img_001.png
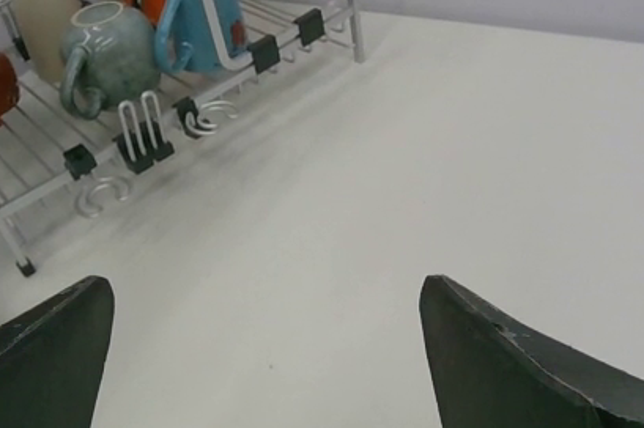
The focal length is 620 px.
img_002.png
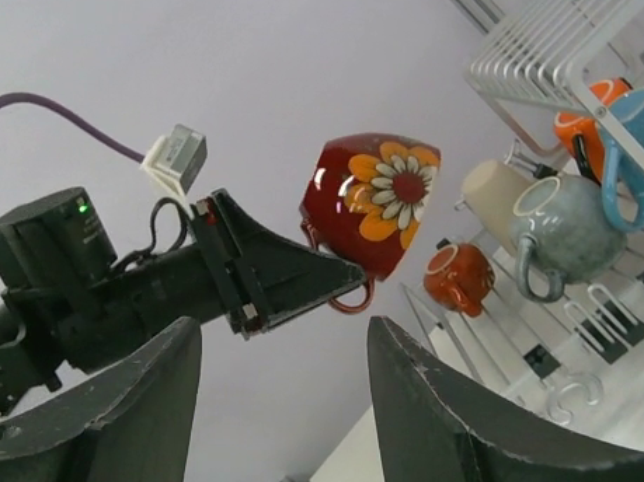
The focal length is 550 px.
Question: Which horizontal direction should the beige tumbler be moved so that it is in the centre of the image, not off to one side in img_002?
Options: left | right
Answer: left

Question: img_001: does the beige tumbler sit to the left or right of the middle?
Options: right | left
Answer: left

